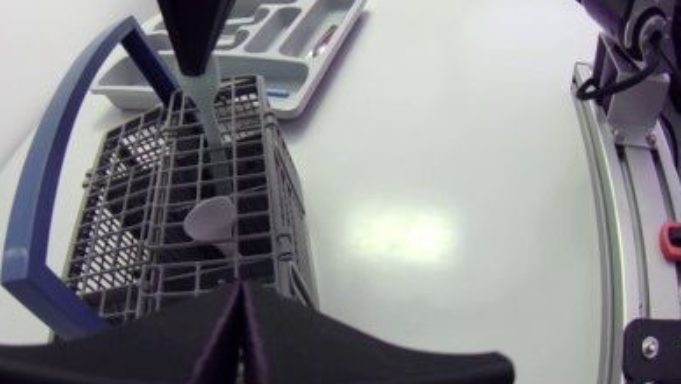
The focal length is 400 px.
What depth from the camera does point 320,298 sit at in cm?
30.3

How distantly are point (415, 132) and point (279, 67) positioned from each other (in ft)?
0.615

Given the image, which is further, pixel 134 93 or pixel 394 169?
pixel 134 93

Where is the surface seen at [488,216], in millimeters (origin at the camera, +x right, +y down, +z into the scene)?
(127, 20, 321)

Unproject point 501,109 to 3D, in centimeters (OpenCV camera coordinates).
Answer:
(17.3, -8.4, 39.3)

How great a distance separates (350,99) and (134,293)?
32.7cm

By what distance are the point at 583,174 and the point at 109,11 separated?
98.2 centimetres

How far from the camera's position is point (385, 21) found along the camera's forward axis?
1.779ft

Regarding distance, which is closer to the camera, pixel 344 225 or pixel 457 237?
pixel 457 237

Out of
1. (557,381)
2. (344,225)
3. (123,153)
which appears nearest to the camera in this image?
(557,381)

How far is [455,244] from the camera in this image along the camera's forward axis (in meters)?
0.311

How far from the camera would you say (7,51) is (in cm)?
52.9

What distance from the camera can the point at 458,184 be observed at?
346mm

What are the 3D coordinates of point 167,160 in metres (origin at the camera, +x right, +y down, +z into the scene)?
(-0.112, -0.021, 0.241)

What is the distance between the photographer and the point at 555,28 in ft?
1.528

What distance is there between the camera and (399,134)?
1.304 ft

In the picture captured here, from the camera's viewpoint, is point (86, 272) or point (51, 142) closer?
point (51, 142)

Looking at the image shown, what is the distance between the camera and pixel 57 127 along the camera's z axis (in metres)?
0.131

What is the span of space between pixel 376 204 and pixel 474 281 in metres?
0.111

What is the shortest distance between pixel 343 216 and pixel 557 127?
241mm

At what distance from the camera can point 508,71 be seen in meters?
0.429

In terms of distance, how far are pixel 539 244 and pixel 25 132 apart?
85.1cm

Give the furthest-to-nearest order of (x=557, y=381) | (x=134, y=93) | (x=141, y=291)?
1. (x=134, y=93)
2. (x=557, y=381)
3. (x=141, y=291)
